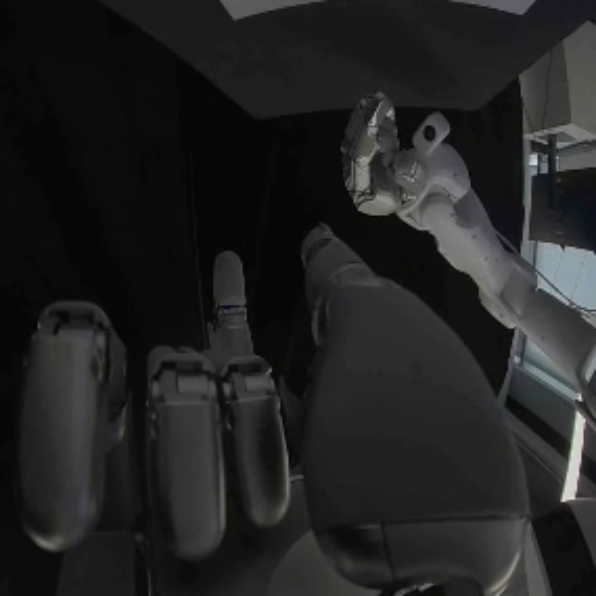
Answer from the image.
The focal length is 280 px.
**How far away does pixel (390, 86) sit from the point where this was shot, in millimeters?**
About 532 millimeters.

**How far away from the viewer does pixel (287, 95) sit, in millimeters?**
Around 581 millimeters.

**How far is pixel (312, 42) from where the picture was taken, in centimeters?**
Roughly 38.3 centimeters from the viewpoint.

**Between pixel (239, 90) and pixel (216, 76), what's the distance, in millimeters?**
It's about 83 millimeters.

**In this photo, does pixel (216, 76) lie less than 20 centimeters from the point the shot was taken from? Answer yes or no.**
no

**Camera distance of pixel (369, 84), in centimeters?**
Roughly 53.1 centimeters.

